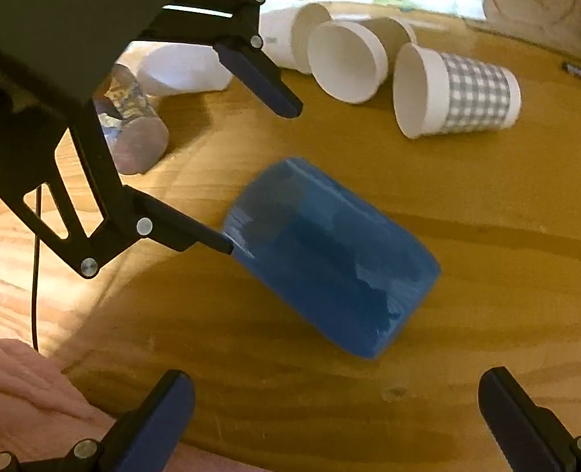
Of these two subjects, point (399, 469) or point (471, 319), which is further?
point (471, 319)

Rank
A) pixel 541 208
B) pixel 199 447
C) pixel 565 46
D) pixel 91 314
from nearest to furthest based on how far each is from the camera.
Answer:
1. pixel 199 447
2. pixel 541 208
3. pixel 91 314
4. pixel 565 46

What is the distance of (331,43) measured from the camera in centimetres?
24.9

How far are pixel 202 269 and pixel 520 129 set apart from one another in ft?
0.907

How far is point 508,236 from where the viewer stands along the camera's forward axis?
0.199 meters

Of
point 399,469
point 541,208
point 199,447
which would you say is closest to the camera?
point 399,469

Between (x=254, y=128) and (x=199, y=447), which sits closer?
(x=199, y=447)

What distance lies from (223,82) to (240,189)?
0.423 feet

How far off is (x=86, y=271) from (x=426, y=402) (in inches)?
6.82

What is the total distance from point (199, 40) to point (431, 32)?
0.317 meters

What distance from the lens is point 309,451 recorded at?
16.2cm

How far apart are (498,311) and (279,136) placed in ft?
0.674

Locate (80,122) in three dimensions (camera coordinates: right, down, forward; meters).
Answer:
(-0.074, -0.041, 0.102)

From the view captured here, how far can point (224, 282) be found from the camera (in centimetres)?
22.1

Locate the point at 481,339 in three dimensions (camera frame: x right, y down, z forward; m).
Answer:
(0.107, 0.058, 0.172)

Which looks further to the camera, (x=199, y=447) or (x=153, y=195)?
(x=153, y=195)

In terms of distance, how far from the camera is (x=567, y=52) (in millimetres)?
297

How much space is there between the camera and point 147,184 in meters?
0.278

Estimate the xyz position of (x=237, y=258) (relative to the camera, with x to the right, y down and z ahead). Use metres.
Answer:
(-0.027, 0.011, 0.178)

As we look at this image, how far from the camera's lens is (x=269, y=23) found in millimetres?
275

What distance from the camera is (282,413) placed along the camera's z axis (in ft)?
0.574

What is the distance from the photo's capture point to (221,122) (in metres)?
0.298

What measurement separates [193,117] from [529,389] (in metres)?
0.341
